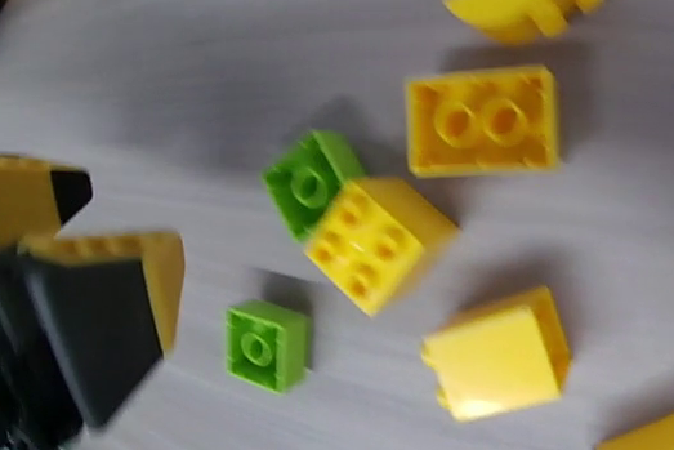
**Question:** How wide does one of the yellow bricks measure?
Options: 6.8 cm | 3.2 cm
**Answer:** 3.2 cm

**Question:** What's the camera's distance to the yellow bricks?
Options: 17.4 cm | 36.0 cm
**Answer:** 17.4 cm

